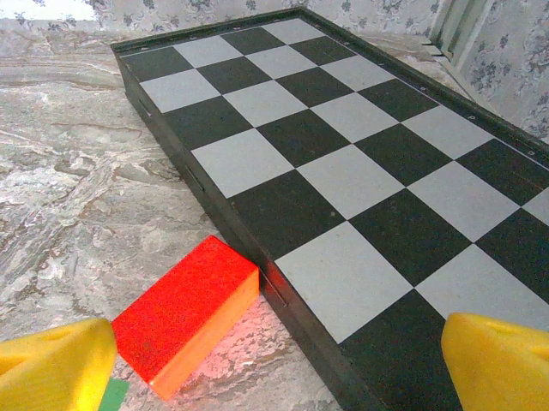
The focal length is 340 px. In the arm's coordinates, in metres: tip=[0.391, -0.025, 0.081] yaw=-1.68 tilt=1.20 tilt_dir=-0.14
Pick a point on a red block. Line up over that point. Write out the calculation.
Red block: pixel (184, 312)
Where the gripper would land: (271, 395)
Error right in the image ≈ -0.035 m
Error up in the image ≈ 0.021 m
Image right, in the arm's axes = (cos(yaw), sin(yaw)) = (cos(-1.68), sin(-1.68)) = (-0.109, -0.994)
Image up, in the arm's axes = (-sin(yaw), cos(yaw)) = (0.994, -0.109)
Move = error right × image right + error up × image up = -0.035 × (-0.109, -0.994) + 0.021 × (0.994, -0.109) = (0.025, 0.033) m
Goal = tip + move = (0.391, -0.025) + (0.025, 0.033) = (0.416, 0.008) m
Distance to move = √(0.025² + 0.033²) = 0.041 m
Lined up already (within 0.02 m)? 0.041 ≥ 0.02, so no
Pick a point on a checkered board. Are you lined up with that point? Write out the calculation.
Checkered board: pixel (343, 171)
Where the gripper would land: (271, 395)
Error right in the image ≈ 0.036 m
Error up in the image ≈ 0.093 m
Image right, in the arm's axes = (cos(yaw), sin(yaw)) = (cos(-1.68), sin(-1.68)) = (-0.109, -0.994)
Image up, in the arm's axes = (-sin(yaw), cos(yaw)) = (0.994, -0.109)
Move = error right × image right + error up × image up = 0.036 × (-0.109, -0.994) + 0.093 × (0.994, -0.109) = (0.089, -0.046) m
Goal = tip + move = (0.391, -0.025) + (0.089, -0.046) = (0.480, -0.071) m
Distance to move = √(0.089² + (-0.046)²) = 0.100 m
Lined up (within 0.02 m)? 0.100 ≥ 0.02, so no
